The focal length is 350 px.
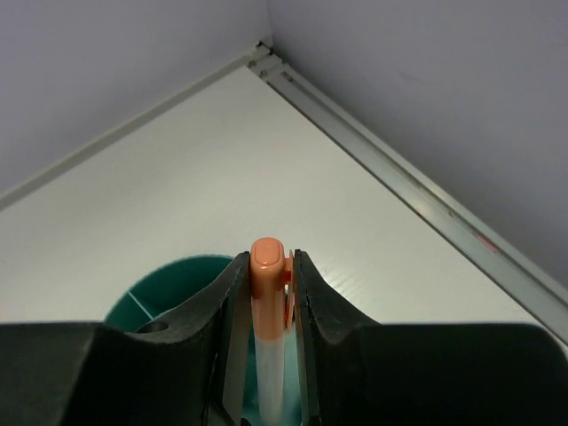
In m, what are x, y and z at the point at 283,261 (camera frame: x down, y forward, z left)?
(0.018, 0.141, 0.001)

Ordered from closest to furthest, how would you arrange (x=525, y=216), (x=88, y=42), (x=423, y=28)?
(x=423, y=28) → (x=525, y=216) → (x=88, y=42)

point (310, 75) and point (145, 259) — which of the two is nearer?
point (145, 259)

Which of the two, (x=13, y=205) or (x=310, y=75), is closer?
(x=13, y=205)

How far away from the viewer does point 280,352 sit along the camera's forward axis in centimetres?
17.4

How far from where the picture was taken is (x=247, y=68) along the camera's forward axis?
500 mm

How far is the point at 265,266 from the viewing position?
137mm

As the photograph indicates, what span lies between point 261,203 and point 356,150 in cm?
13.0

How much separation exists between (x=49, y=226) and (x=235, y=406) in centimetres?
39.5

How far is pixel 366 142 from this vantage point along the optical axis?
0.420m

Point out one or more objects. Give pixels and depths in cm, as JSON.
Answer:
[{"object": "metal rail", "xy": [417, 191], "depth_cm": 37.7}, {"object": "orange cap", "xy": [269, 259], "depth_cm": 13.9}]

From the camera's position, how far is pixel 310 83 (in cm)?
48.6

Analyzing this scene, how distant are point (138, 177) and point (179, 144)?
6.5 centimetres

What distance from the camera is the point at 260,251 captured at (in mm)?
142

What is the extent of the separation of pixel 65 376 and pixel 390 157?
404 mm

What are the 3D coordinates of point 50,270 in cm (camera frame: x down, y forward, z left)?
(5.9, 37.4, 25.4)

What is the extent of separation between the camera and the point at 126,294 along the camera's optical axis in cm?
24.8

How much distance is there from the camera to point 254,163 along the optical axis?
412 millimetres
